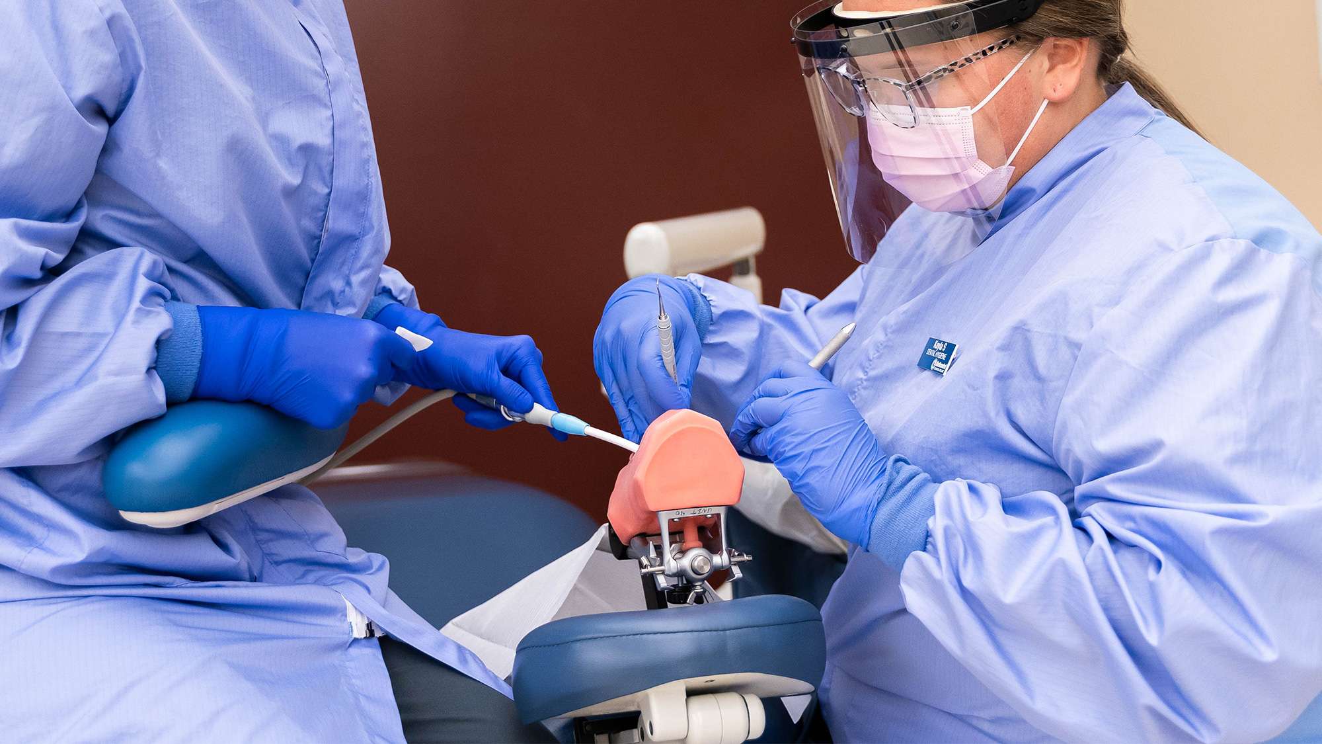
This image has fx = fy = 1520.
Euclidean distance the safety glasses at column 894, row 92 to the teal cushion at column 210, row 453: 59.1 centimeters
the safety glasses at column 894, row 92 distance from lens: 121.2 centimeters
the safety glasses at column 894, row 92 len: 15.6 centimeters
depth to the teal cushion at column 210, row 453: 106.0 centimeters
